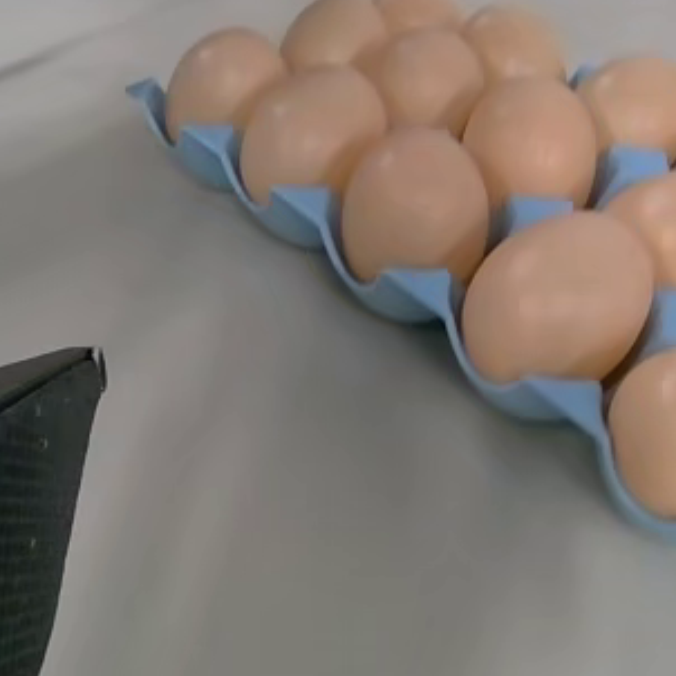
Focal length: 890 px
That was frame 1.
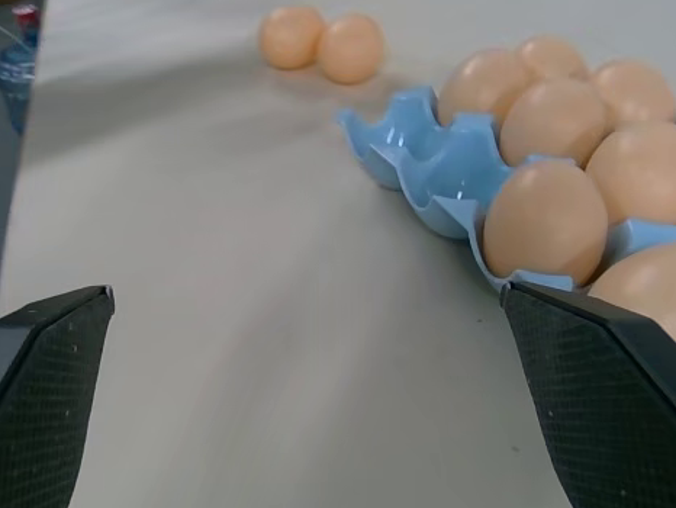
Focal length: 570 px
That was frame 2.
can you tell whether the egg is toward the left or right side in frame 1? Right.
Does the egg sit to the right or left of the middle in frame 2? Right.
